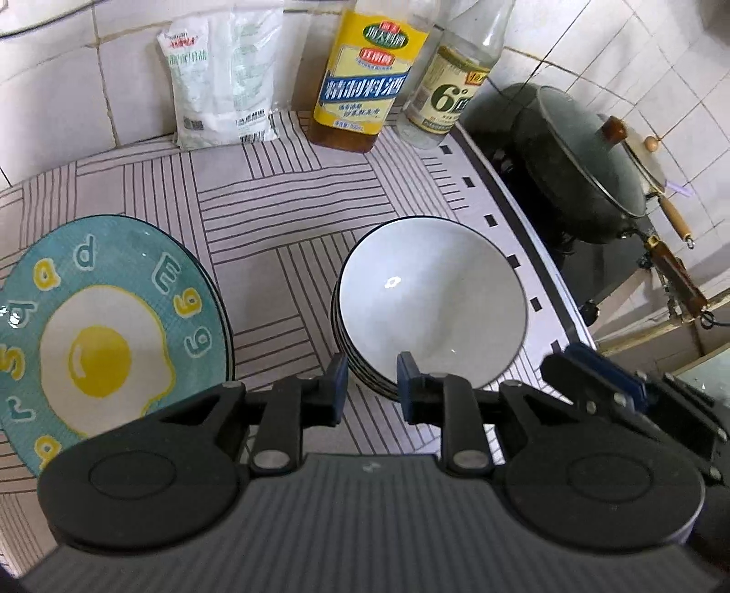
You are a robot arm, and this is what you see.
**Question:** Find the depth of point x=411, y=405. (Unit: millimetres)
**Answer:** Somewhere near 100mm.

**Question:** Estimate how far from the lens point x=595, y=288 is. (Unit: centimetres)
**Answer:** 58.9cm, roughly.

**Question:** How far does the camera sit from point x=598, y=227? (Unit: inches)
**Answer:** Point x=598, y=227 sits about 15.8in away.

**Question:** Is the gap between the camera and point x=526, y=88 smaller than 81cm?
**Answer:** Yes

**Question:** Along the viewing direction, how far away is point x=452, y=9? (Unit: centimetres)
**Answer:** That's 28.5cm.

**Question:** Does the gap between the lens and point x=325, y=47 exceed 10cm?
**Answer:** Yes

